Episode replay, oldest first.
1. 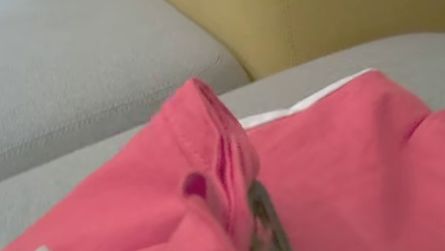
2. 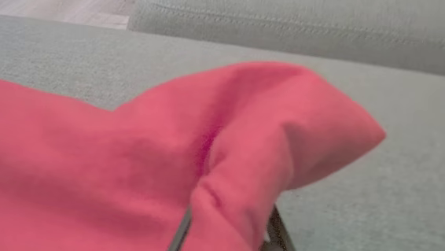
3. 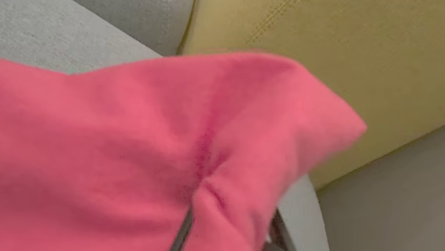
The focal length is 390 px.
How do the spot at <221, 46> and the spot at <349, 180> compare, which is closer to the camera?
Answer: spot at <221, 46>
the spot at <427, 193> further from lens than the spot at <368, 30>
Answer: Yes.
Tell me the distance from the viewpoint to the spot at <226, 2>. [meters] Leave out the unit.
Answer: 0.480
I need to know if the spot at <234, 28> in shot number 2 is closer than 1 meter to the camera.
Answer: Yes.
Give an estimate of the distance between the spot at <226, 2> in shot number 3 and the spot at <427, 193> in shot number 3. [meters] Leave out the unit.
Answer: 0.347
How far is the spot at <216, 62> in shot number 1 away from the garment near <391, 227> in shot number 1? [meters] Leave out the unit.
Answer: 0.414
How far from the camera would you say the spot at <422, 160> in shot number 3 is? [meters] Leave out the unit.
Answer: 0.509
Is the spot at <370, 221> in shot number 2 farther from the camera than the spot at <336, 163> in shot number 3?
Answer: No.
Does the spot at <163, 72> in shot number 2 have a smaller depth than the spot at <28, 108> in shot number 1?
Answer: Yes.
